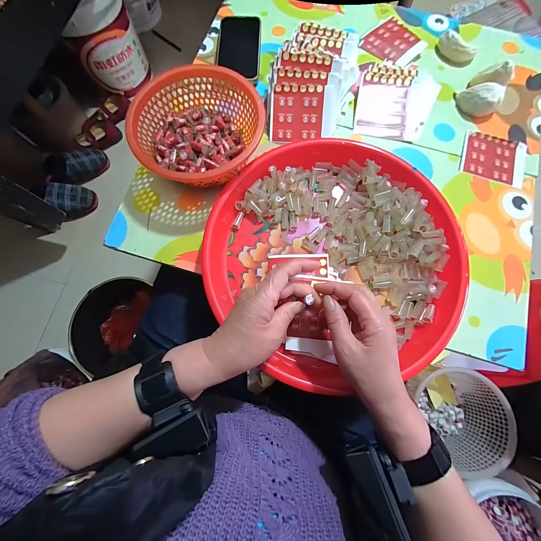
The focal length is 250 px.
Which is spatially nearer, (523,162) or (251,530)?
(251,530)

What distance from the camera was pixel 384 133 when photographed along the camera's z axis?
0.405 meters

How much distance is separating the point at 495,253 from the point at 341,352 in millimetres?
306

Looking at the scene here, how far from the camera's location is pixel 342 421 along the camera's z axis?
14.21 inches

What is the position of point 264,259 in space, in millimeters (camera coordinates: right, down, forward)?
(-8, -16, 347)

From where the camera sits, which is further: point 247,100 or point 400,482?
point 247,100

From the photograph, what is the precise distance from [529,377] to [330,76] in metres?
0.899

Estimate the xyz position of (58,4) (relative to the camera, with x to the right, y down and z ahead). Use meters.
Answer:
(-0.544, -0.681, 0.635)

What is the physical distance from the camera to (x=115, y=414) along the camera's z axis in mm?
223

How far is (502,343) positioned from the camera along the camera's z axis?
32.8 centimetres

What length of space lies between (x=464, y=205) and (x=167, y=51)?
1592mm

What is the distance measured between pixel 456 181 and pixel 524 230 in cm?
12.0

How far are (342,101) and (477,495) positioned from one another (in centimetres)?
86.2

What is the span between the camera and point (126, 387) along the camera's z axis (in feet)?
0.773

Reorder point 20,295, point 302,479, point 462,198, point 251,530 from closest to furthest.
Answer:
point 251,530, point 302,479, point 462,198, point 20,295

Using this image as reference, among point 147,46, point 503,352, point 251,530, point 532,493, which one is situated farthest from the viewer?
point 147,46

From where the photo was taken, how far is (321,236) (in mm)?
351

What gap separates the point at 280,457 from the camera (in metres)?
0.252

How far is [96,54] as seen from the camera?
2.886 ft

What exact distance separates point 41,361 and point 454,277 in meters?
0.945

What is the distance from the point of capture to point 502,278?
1.148 feet

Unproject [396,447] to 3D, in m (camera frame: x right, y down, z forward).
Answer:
(0.112, 0.157, 0.220)

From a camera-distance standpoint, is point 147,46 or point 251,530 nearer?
point 251,530
